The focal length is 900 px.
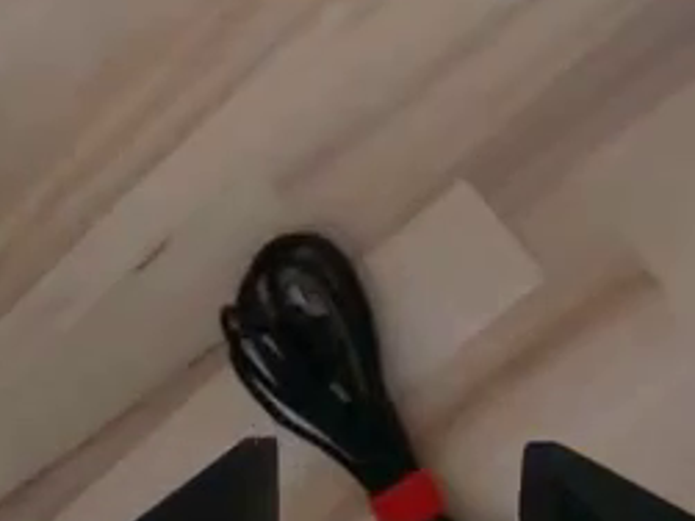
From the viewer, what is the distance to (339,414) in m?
0.289

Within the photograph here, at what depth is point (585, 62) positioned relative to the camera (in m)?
0.280

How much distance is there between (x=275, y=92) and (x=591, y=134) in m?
0.103

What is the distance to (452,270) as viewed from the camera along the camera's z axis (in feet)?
0.962

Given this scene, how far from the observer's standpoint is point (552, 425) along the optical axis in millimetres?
288

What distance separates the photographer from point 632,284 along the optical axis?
0.280 metres

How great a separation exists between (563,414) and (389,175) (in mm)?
95

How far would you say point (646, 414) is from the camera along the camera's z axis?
0.923ft

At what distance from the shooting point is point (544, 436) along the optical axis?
0.949 ft

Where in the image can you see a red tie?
[408,502]

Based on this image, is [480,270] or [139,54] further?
[139,54]

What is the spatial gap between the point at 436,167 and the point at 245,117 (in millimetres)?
67

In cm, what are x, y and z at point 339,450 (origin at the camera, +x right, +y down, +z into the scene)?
(-0.3, 6.2, 29.0)

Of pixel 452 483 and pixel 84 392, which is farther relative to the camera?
pixel 84 392

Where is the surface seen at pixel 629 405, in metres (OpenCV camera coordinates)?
(0.089, 0.046, 0.282)

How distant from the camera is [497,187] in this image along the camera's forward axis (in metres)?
0.288

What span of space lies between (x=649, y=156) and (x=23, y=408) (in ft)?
0.785

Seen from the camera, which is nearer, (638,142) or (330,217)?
(638,142)
